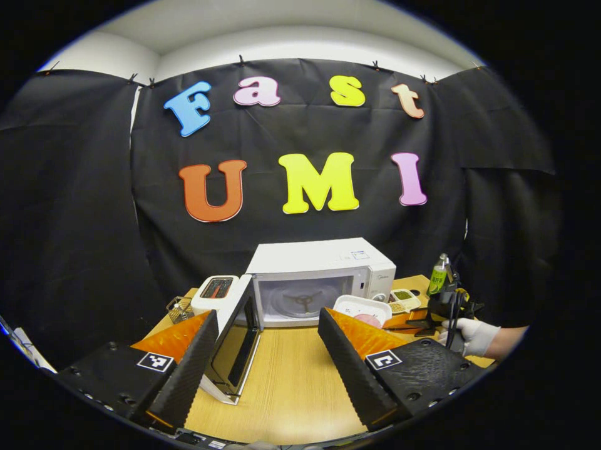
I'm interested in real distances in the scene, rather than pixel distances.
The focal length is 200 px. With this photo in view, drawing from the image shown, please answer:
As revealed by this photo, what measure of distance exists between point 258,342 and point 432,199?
1.030 m

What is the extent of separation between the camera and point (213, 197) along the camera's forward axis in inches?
31.14

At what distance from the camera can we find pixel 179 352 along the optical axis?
0.233 feet

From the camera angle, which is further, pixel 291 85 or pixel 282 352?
pixel 291 85

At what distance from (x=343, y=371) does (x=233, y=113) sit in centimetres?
100.9

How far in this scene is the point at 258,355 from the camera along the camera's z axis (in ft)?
1.398

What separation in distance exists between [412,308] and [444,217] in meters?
0.579

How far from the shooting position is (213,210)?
0.796 metres

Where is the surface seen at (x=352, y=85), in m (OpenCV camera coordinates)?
(0.306, -0.824, 0.781)

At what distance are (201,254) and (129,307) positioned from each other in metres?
0.511

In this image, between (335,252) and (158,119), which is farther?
(158,119)

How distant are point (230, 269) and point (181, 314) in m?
0.357

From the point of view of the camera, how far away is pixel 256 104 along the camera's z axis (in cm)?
76.1

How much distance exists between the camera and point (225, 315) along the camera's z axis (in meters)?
0.307

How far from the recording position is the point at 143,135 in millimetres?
671

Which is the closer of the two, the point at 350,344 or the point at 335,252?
the point at 350,344

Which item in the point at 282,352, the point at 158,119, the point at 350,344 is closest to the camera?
the point at 350,344

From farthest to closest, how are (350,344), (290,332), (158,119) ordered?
(158,119) → (290,332) → (350,344)

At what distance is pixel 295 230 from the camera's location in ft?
2.838

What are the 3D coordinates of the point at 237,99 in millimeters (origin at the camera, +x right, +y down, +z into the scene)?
(-269, -679, 738)

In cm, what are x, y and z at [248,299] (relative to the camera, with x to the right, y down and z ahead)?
(-12.9, 21.8, 46.6)

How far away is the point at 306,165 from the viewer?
32.96 inches

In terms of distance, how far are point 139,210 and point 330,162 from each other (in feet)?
3.058
